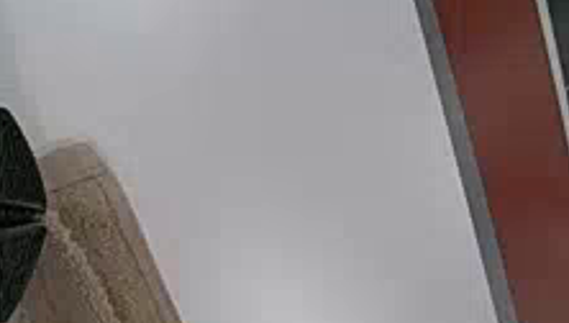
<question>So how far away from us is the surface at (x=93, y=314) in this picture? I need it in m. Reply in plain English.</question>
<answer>It's 0.25m away.</answer>
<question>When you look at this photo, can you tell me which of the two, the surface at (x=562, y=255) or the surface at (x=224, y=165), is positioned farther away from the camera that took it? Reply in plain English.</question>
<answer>The surface at (x=562, y=255).</answer>
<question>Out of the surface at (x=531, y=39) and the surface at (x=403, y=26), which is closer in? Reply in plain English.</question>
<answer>The nearer one is the surface at (x=403, y=26).</answer>
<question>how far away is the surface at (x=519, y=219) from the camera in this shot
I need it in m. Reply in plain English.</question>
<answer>I'd say 2.35m.</answer>
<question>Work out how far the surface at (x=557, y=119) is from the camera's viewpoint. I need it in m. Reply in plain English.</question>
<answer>About 2.70m from the camera.</answer>
